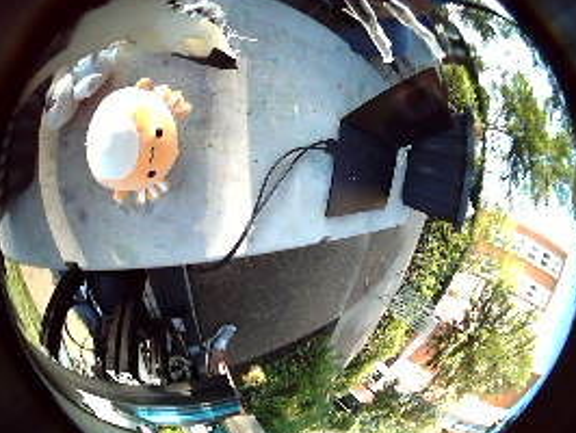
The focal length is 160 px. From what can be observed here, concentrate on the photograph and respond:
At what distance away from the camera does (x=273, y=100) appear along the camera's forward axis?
252 millimetres

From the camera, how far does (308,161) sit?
337 mm

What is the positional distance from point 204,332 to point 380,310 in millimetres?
3558

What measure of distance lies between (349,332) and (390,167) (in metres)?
2.964

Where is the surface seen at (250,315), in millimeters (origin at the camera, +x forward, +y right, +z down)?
(1043, -271, 703)

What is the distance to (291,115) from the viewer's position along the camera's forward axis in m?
0.279

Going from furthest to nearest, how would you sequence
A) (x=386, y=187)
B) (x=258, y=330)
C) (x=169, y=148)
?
(x=258, y=330), (x=386, y=187), (x=169, y=148)

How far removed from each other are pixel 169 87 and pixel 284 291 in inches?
48.68

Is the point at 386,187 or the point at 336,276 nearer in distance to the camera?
the point at 386,187

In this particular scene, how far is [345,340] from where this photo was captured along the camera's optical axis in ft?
8.018

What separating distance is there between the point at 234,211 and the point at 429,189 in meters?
0.735

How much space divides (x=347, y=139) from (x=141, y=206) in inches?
17.21

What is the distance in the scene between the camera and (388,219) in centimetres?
66.6

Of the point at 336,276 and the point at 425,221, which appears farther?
the point at 425,221

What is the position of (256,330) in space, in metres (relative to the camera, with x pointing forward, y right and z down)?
(1.127, -0.252, 0.906)

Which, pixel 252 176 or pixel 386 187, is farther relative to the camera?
pixel 386 187

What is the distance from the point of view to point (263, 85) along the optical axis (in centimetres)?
23.3

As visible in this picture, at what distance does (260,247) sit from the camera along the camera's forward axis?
0.346m

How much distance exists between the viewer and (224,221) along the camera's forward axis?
28.0 cm

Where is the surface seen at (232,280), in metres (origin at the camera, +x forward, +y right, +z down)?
(0.892, -0.323, 0.374)

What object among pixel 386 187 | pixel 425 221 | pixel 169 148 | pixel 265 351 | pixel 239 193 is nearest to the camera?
pixel 169 148

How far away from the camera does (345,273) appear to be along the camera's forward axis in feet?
5.006

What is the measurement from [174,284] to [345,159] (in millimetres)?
613
